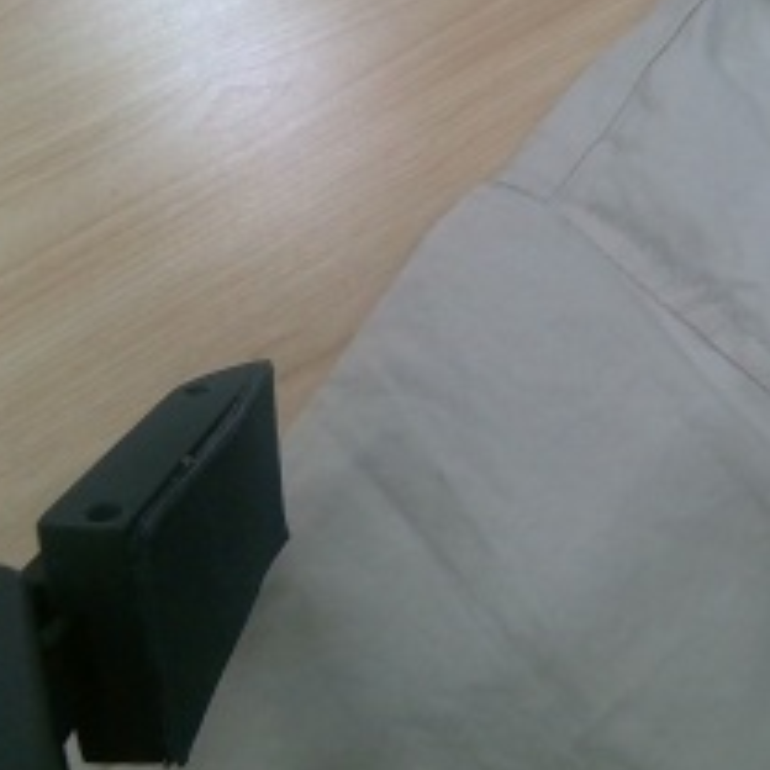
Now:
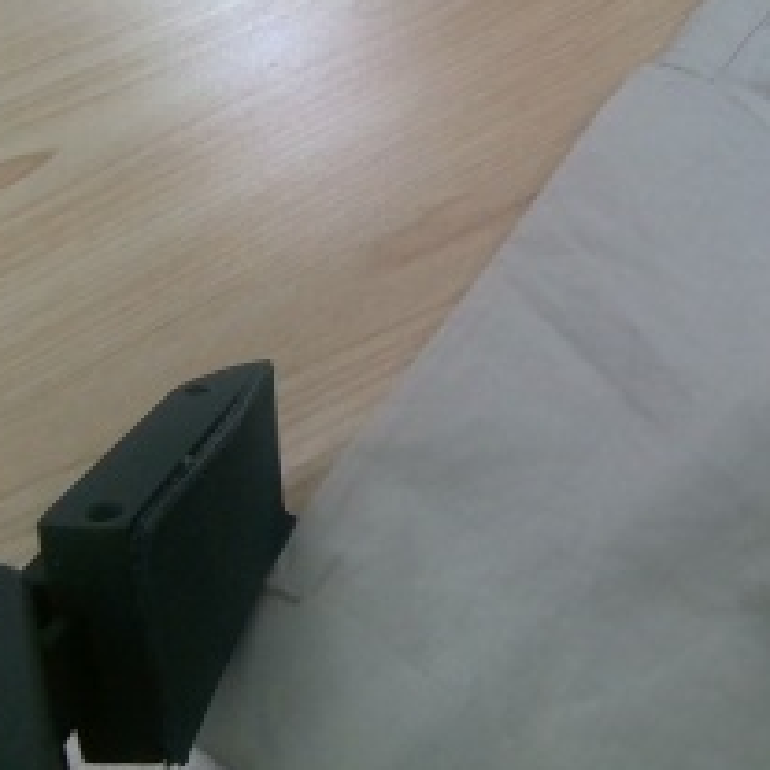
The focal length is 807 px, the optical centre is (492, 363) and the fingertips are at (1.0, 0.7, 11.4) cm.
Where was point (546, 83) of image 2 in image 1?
[385, 204]
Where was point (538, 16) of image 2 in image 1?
[385, 130]
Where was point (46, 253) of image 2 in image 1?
out of view
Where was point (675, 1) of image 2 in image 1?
[521, 111]
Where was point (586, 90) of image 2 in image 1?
[426, 211]
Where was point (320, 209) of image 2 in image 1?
[144, 355]
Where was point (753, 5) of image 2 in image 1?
[595, 117]
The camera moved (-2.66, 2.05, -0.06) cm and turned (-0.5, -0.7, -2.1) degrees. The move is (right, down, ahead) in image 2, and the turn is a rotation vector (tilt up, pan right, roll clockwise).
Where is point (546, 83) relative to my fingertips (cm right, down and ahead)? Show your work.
In image 1: (385, 204)
Lens distortion: small
With the camera's turn undone = (385, 204) rotated by (0.5, 0.7, 2.1) degrees = (401, 193)
Disparity in x = 401 - 546 = -145 px
Pixels from centre = 401 - 492 = -91 px
Depth = (focal length * move right - pixels from centre * move ahead) / disparity = (807 * (-2.66) - (-91) * (-0.06)) / (-145) = (-2146.62 - 5.46) / (-145) = -2152.08 / (-145) = 14.8 cm
Right of the camera = (x - centre x) * depth / focal length = (546 - 492) * 14.8 / 807 = 1.0 cm
Down from the camera = (y - centre y) * depth / focal length = (83 - 363) * 14.8 / 807 = -5.1 cm
From the fingertips = (right, down, depth) - fingertips = (1.0, -5.1, 14.8) - (1.0, 0.7, 11.4) = (0.0, -5.8, 3.4) cm
Between the fingers? no
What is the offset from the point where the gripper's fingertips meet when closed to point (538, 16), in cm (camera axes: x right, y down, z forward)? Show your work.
In image 1: (385, 130)
Lens distortion: small
With the camera's turn undone = (385, 130) rotated by (0.5, 0.7, 2.1) degrees = (403, 119)
Disparity in x = 403 - 538 = -135 px
Pixels from centre = 403 - 492 = -89 px
Depth = (focal length * move right - pixels from centre * move ahead) / disparity = (807 * (-2.66) - (-89) * (-0.06)) / (-135) = (-2146.62 - 5.34) / (-135) = -2151.96 / (-135) = 15.9 cm
Right of the camera = (x - centre x) * depth / focal length = (538 - 492) * 15.9 / 807 = 0.9 cm
Down from the camera = (y - centre y) * depth / focal length = (16 - 363) * 15.9 / 807 = -6.8 cm
From the fingertips = (right, down, depth) - fingertips = (0.9, -6.8, 15.9) - (1.0, 0.7, 11.4) = (-0.1, -7.5, 4.5) cm
Between the fingers? no
